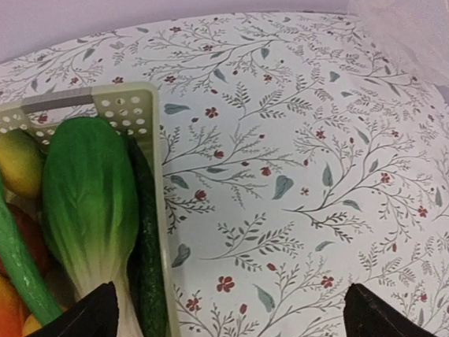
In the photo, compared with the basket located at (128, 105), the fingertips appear lower.
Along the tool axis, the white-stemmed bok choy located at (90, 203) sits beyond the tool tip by 9.4 cm.
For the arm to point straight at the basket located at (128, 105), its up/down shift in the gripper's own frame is 3.7 cm up.
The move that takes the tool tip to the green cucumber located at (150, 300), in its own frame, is 6.6 cm to the left, 9.4 cm down and 6.5 cm forward.
